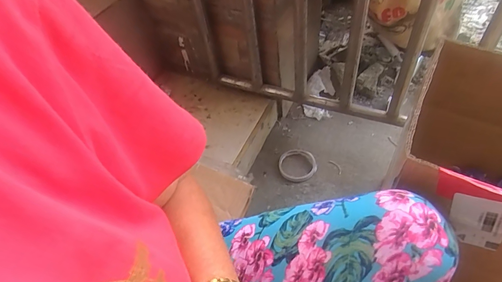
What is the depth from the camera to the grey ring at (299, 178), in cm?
73.0
